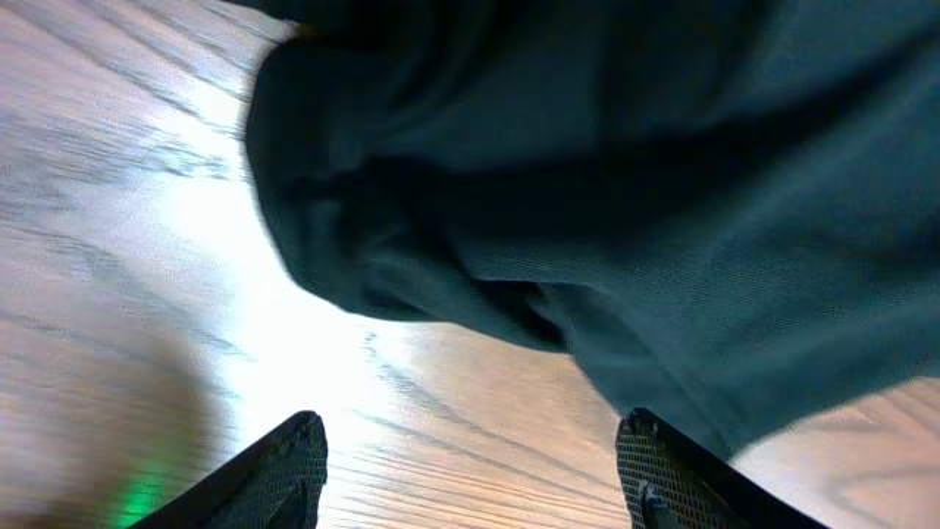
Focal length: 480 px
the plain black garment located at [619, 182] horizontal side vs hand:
Right.
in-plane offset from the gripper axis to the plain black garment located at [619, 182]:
Right by 4.5 cm; up by 3.1 cm.
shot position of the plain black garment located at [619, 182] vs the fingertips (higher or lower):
Higher.
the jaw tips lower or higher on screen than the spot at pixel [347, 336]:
Lower.
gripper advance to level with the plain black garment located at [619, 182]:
7.1 cm.
